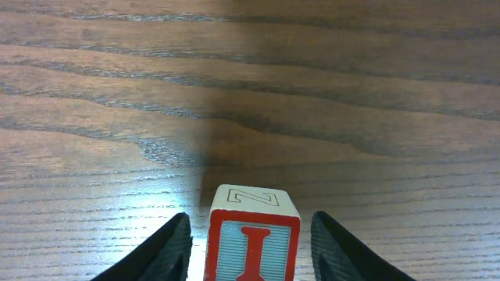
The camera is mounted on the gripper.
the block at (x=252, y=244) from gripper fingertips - 1.4 centimetres
